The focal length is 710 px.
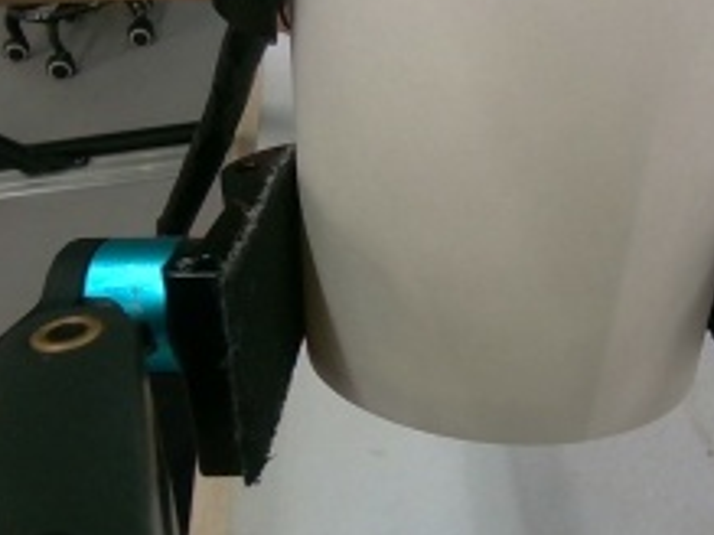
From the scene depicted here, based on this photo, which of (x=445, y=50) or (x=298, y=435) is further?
(x=298, y=435)

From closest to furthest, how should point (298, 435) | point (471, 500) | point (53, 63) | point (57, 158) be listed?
point (471, 500), point (298, 435), point (57, 158), point (53, 63)

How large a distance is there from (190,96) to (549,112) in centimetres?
169.4

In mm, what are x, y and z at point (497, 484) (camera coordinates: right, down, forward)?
(41, 63, 204)

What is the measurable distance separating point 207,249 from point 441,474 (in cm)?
14.8

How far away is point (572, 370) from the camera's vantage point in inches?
3.33

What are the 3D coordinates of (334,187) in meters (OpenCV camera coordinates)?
(-0.003, -0.010, 0.088)

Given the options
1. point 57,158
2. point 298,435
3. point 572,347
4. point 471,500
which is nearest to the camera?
point 572,347

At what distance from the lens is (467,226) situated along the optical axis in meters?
0.080

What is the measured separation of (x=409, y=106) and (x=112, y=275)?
0.130ft

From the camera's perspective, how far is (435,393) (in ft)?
0.293

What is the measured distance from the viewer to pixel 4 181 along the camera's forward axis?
5.262ft

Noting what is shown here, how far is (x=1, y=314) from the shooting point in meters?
1.312

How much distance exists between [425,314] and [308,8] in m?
0.039

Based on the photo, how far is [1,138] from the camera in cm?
153.2

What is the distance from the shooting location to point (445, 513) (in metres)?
0.202

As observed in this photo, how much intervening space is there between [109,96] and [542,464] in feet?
5.693

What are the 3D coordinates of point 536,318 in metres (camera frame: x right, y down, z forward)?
(0.021, 0.006, 0.082)

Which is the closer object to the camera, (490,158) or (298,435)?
(490,158)

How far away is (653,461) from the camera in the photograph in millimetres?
197

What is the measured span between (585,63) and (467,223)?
2.2cm

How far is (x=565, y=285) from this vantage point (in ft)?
0.264

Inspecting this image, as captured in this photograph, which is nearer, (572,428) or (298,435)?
(572,428)
